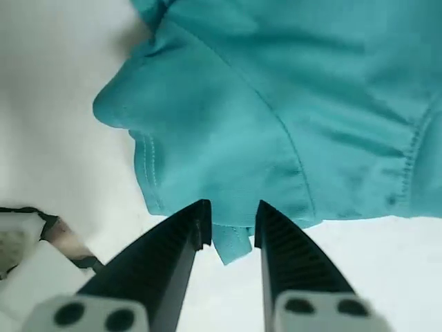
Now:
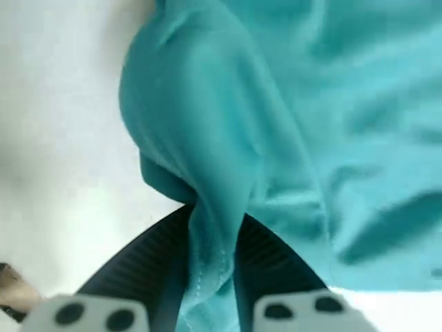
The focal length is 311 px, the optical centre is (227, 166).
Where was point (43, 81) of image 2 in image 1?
[81, 85]
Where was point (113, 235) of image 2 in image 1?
[133, 192]
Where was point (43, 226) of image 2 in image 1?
[84, 187]
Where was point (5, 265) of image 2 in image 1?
[57, 219]
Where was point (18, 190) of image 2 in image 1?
[67, 161]
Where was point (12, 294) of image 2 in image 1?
[62, 241]
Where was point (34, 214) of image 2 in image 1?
[78, 178]
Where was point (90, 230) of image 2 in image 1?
[116, 189]
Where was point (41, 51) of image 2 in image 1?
[79, 65]
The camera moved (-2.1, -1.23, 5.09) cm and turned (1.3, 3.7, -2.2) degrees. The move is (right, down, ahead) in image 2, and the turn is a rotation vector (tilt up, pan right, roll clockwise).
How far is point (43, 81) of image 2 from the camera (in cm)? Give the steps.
Same point in image 1: (81, 85)
Lens distortion: small
With the camera's turn undone = (81, 85) rotated by (-1.3, -3.7, 2.2) degrees = (60, 84)
Shift in x = 60 − 43 = 17 px
Pixels from centre = 60 − 227 = -167 px
Depth = (focal length × move right − pixels from centre × move ahead) ÷ shift = (311 × (-2.1) − (-167) × 5.09) ÷ 17 = (-653.1 − (-850.03)) ÷ 17 = 196.93 ÷ 17 = 11.6 cm
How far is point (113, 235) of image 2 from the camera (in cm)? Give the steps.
Same point in image 1: (133, 192)
Lens distortion: small
With the camera's turn undone = (133, 192) rotated by (-1.3, -3.7, 2.2) degrees = (109, 196)
Shift in y = 196 − 235 = -39 px
Pixels from centre = 196 − 166 = 30 px
Depth = (focal length × move down − pixels from centre × move ahead) ÷ shift = (311 × (-1.23) − 30 × 5.09) ÷ (-39) = (-382.53 − 152.7) ÷ (-39) = -535.23 ÷ (-39) = 13.7 cm
